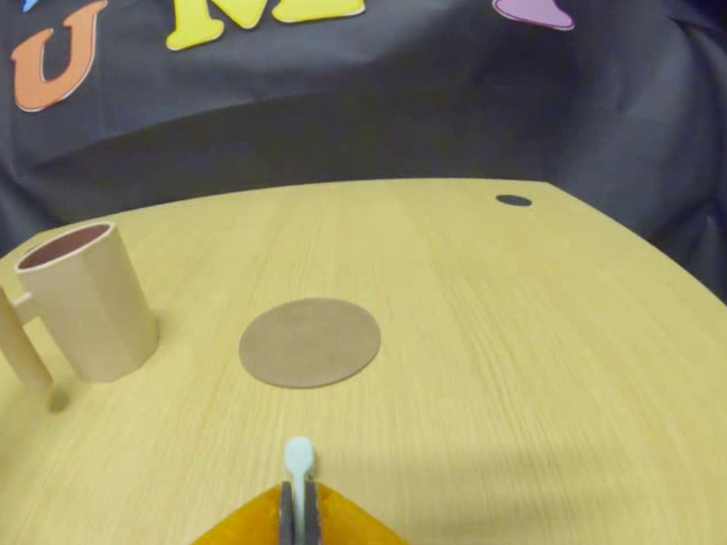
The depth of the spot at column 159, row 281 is 12.5 inches.
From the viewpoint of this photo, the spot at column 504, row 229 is 15.6 inches away.
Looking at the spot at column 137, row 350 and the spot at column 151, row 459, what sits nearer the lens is the spot at column 151, row 459.
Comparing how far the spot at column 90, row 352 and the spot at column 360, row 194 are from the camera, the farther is the spot at column 360, row 194.
